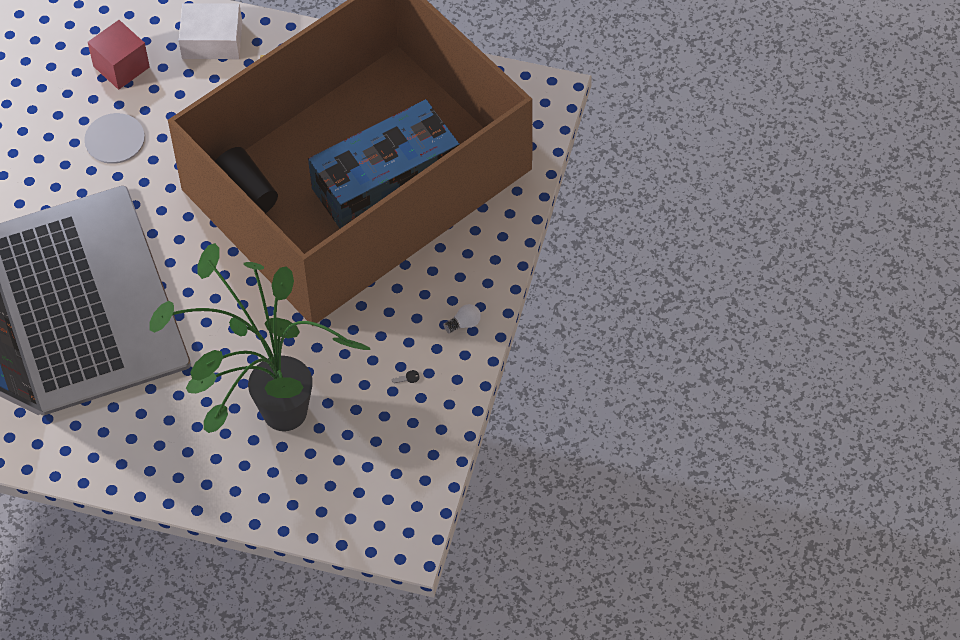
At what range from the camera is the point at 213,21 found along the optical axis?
12.401 ft

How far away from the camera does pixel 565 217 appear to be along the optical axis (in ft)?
14.50

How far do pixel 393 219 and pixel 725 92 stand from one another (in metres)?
1.21

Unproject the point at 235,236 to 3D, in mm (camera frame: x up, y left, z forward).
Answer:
(116, 341, 3604)

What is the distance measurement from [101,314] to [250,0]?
1253 mm

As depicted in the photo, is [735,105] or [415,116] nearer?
[415,116]

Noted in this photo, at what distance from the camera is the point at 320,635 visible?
13.200 ft

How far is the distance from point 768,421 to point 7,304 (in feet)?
4.27

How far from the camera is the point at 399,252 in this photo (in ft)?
11.77

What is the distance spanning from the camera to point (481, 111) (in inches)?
145.58

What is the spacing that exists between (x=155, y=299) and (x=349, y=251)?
29.3 cm

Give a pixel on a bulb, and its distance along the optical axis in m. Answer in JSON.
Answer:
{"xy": [463, 318], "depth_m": 3.533}

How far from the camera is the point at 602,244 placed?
172.82 inches

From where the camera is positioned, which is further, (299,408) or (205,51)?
(205,51)

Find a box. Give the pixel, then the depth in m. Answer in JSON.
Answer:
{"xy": [210, 31], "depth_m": 3.770}

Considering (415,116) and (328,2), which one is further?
(328,2)

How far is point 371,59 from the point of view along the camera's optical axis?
3.78m

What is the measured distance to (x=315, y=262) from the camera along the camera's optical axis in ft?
11.29

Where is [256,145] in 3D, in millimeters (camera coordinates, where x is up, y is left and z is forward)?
(251, 321, 3716)
